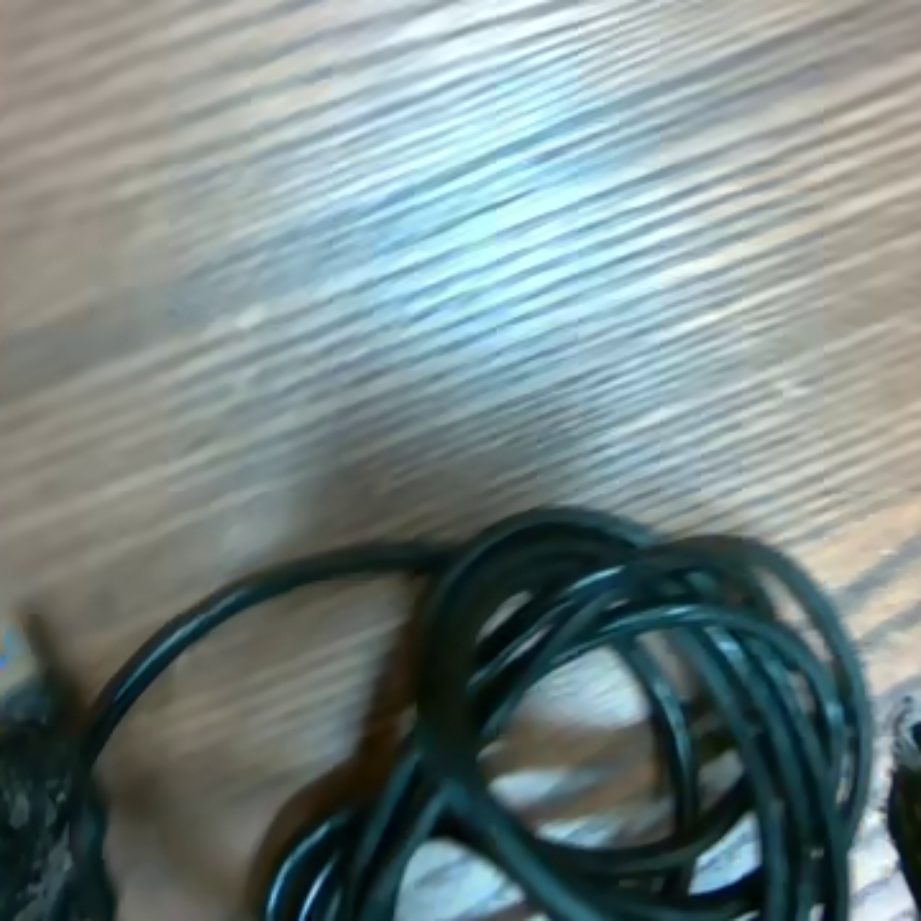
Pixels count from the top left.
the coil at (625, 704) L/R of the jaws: right
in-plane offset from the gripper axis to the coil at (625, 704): right by 2.4 centimetres and down by 3.6 centimetres
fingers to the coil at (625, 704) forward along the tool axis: 4.7 centimetres
